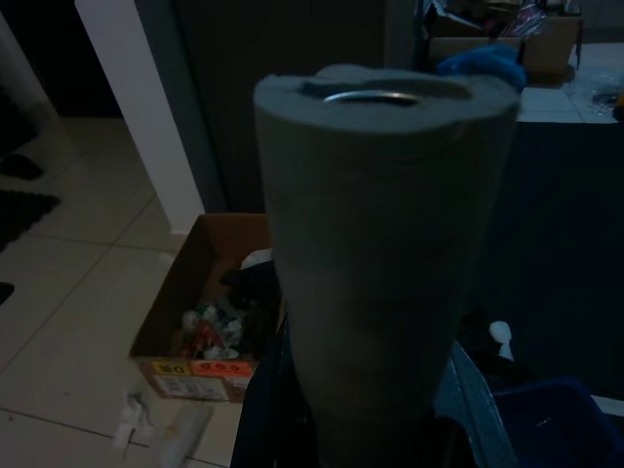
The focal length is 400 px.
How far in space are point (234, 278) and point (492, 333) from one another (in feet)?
2.17

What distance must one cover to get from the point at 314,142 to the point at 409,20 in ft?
3.05

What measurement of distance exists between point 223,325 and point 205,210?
13.77 inches

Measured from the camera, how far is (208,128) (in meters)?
1.09

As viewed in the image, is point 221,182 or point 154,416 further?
point 221,182

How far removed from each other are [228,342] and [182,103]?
0.60 meters

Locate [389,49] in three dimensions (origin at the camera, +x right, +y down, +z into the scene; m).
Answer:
(0.165, -0.410, 0.886)

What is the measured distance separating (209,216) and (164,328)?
0.34m

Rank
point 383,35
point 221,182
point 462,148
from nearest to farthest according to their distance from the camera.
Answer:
point 462,148
point 383,35
point 221,182

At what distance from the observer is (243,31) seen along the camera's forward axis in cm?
90.2

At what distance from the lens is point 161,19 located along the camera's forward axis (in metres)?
0.88

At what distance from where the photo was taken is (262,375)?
77mm

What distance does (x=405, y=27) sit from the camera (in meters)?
0.86

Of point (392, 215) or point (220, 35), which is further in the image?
point (220, 35)

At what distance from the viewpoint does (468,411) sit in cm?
7.0

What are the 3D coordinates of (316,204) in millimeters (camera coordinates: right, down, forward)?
(0, -5, 62)

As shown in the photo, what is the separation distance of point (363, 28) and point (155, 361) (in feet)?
2.73

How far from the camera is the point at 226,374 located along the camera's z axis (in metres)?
0.84

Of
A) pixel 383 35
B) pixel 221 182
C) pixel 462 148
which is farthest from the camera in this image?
pixel 221 182

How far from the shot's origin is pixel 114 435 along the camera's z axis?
89.5 cm

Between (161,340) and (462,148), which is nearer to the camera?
(462,148)

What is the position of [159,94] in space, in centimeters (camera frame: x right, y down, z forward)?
(-36.2, -32.7, 93.3)

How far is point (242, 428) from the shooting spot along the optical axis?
2.96 inches
